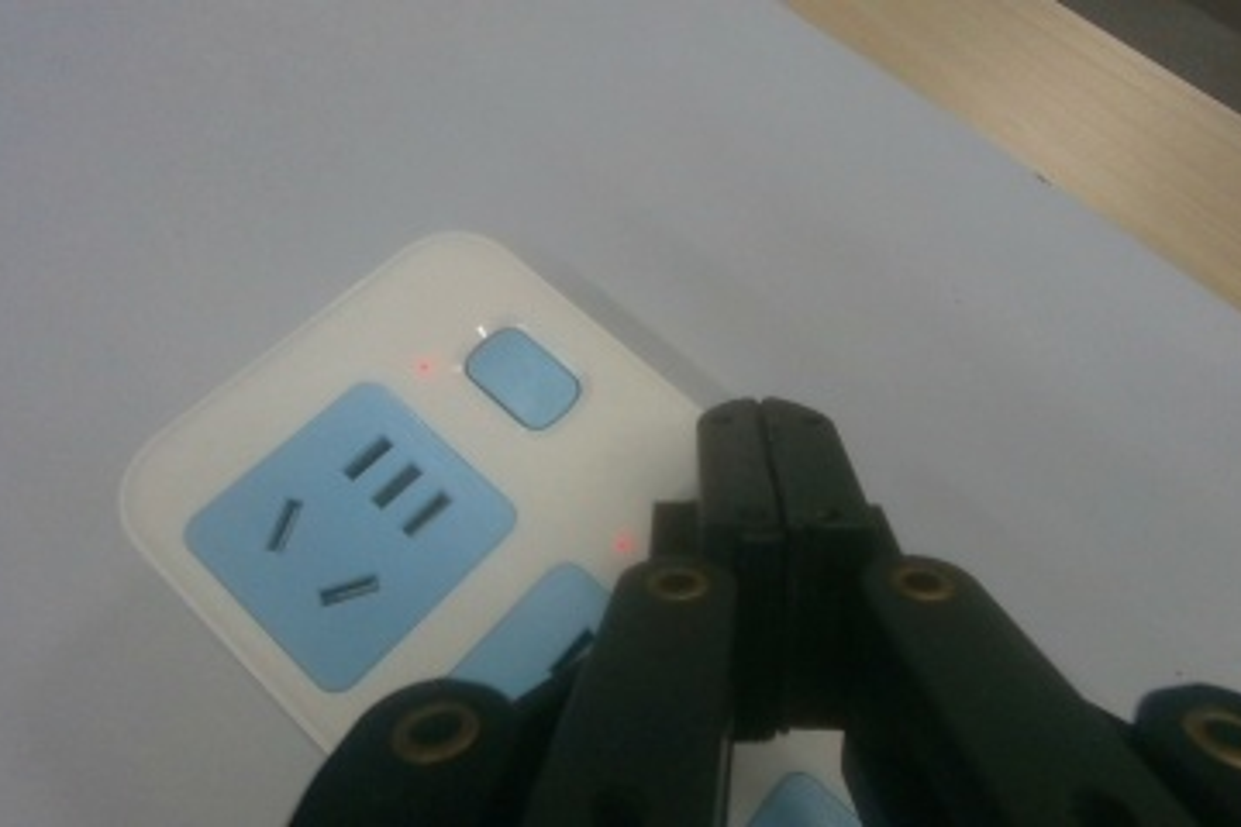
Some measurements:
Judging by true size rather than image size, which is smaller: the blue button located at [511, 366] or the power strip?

blue button

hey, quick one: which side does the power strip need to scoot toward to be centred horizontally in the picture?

right

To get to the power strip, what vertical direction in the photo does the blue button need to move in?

down

